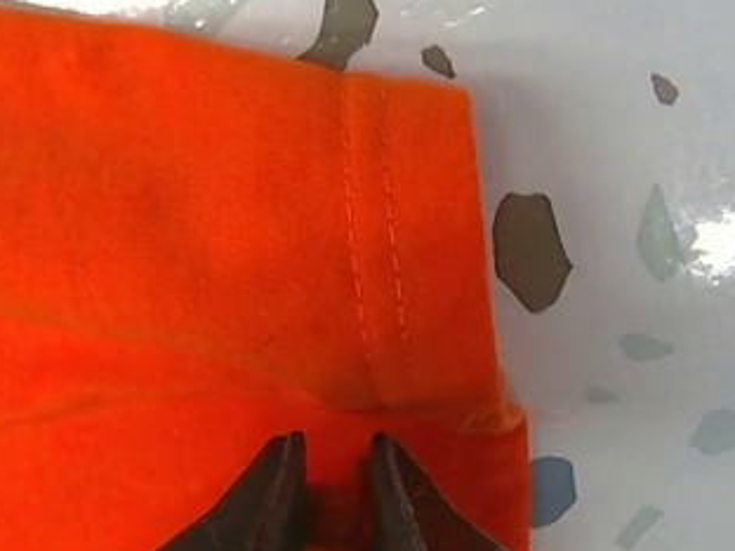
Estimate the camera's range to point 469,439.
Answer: About 15.5 cm.
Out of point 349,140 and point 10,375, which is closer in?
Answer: Point 349,140.
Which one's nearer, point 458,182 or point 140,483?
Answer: Point 458,182.
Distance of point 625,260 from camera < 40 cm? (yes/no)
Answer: Yes.
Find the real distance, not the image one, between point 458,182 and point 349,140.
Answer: About 1.7 cm.
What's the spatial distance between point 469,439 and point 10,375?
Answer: About 8.8 cm.
